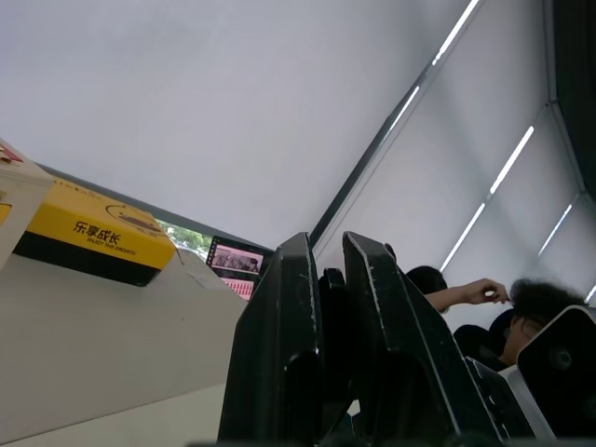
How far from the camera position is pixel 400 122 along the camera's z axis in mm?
1414

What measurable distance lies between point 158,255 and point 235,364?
50.0 cm

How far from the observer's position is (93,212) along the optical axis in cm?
46.5

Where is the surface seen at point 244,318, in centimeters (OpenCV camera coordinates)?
(-1.0, 1.8, 6.8)

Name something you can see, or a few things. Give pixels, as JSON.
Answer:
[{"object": "bkgd", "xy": [521, 307]}]

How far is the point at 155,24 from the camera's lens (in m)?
0.738

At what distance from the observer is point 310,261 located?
76 millimetres

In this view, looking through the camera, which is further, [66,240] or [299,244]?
[66,240]

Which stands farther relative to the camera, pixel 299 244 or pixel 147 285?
pixel 147 285

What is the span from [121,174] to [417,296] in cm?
84.0

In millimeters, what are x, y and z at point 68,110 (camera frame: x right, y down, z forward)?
(-419, -204, 670)

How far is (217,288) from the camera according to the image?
0.736 metres

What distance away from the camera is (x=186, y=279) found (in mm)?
678

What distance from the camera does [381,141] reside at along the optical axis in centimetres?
138.9

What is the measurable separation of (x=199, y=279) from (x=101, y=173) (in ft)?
0.999

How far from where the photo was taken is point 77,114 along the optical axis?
0.686m

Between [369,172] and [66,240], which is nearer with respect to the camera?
[66,240]

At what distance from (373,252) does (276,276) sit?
2.2cm
